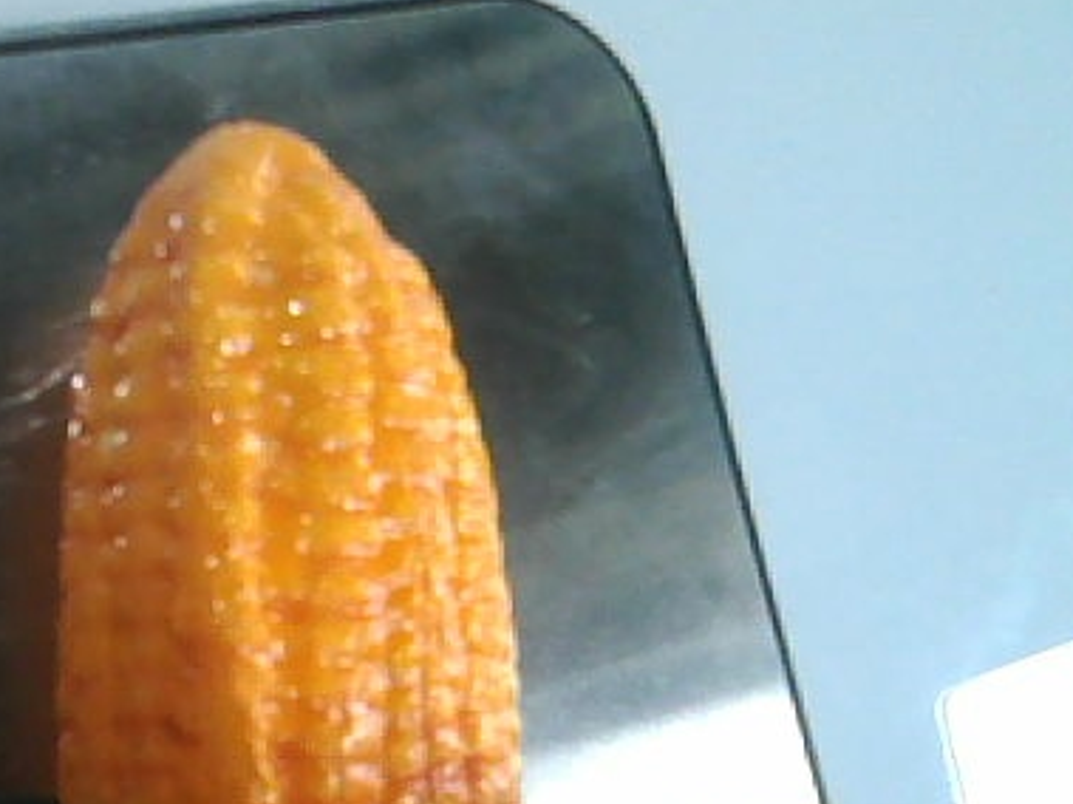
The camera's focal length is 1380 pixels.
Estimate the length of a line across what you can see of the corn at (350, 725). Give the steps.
True size ≈ 4.0 cm
Endpoints: (61, 734), (517, 720)
Size in the image = √((517 − 61)² + (734 − 720)²) = 456 px
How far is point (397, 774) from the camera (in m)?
0.115
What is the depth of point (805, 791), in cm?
18.5
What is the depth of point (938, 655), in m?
0.247
